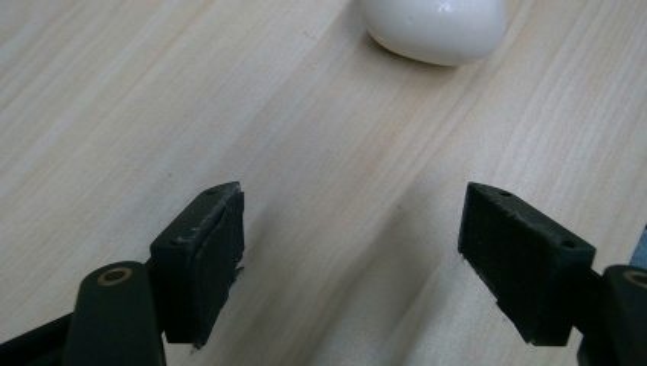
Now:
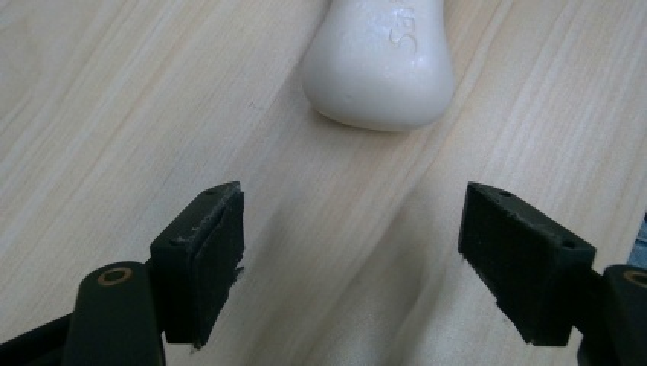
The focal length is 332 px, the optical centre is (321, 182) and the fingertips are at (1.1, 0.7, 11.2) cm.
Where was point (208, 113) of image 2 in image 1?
[260, 37]
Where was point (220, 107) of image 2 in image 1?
[273, 32]
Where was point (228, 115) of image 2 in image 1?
[280, 40]
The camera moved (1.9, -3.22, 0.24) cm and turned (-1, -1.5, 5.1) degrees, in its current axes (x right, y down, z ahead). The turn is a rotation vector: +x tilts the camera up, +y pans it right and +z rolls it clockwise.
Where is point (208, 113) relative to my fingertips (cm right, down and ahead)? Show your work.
Match in image 1: (260, 37)
Lens distortion: small
With the camera's turn undone = (260, 37) rotated by (1, 1.5, -5.1) degrees = (256, 36)
Disparity in y = 36 − 113 = -77 px
Pixels from centre = 36 − 182 = -146 px
Depth = (focal length × move down − pixels from centre × move ahead) / disparity = (332 × (-3.22) − (-146) × 0.24) / (-77) = (-1069.04 − (-35.04)) / (-77) = -1034 / (-77) = 13.4 cm
Right of the camera = (x − centre x) × depth / focal length = (208 − 321) × 13.4 / 332 = -4.6 cm
Down from the camera = (y − centre y) × depth / focal length = (113 − 182) × 13.4 / 332 = -2.8 cm
From the fingertips = (right, down, depth) − fingertips = (-4.6, -2.8, 13.4) − (1.1, 0.7, 11.2) = (-5.7, -3.5, 2.2) cm
Between the fingers? no
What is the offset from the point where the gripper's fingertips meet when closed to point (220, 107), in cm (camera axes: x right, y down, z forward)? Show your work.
Match in image 1: (273, 32)
Lens distortion: small
With the camera's turn undone = (273, 32) rotated by (1, 1.5, -5.1) degrees = (268, 30)
Disparity in y = 30 − 107 = -77 px
Pixels from centre = 30 − 182 = -152 px
Depth = (focal length × move down − pixels from centre × move ahead) / disparity = (332 × (-3.22) − (-152) × 0.24) / (-77) = (-1069.04 − (-36.48)) / (-77) = -1032.56 / (-77) = 13.4 cm
Right of the camera = (x − centre x) × depth / focal length = (220 − 321) × 13.4 / 332 = -4.1 cm
Down from the camera = (y − centre y) × depth / focal length = (107 − 182) × 13.4 / 332 = -3.0 cm
From the fingertips = (right, down, depth) − fingertips = (-4.1, -3.0, 13.4) − (1.1, 0.7, 11.2) = (-5.2, -3.7, 2.2) cm
Between the fingers? no
